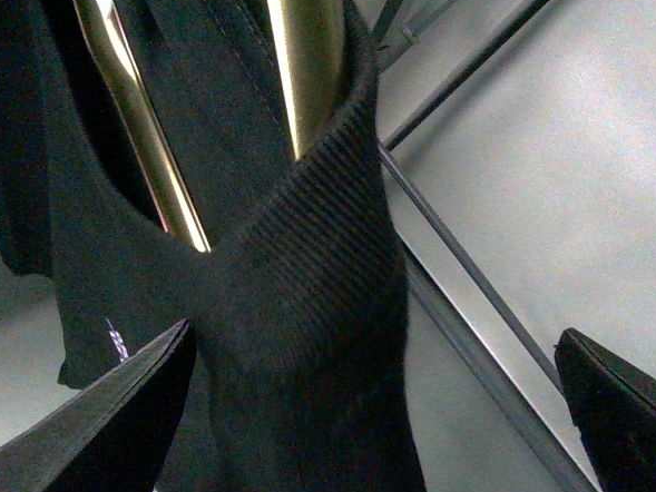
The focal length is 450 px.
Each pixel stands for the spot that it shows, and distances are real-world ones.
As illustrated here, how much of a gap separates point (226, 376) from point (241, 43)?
0.203 feet

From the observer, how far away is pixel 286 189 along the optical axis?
6.4 centimetres

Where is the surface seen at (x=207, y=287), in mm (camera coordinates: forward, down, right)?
(81, 8, -22)

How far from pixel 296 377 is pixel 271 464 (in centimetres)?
2.5

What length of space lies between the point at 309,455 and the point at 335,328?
0.026 meters

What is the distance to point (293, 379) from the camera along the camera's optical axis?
69 mm

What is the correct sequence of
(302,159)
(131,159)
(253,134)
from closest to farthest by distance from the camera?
(302,159) → (253,134) → (131,159)

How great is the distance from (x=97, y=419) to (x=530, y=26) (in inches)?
43.89

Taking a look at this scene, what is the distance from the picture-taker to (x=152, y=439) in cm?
7.6

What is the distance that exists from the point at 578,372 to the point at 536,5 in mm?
1030

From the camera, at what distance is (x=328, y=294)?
64 millimetres

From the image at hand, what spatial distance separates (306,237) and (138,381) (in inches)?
1.47

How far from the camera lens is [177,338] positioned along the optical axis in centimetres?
7.8

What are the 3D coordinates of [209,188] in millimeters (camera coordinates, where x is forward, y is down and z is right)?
(108, -14, -29)

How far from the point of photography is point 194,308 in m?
0.089

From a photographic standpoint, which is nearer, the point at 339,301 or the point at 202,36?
the point at 339,301

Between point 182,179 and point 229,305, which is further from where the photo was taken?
point 182,179

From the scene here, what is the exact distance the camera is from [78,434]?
0.062 meters

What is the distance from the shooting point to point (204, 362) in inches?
3.73

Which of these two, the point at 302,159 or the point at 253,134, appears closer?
the point at 302,159

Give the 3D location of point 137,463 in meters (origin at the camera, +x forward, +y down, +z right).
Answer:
(0.073, 0.037, -0.032)

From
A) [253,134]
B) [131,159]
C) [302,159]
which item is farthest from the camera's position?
[131,159]

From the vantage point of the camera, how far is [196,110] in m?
0.103
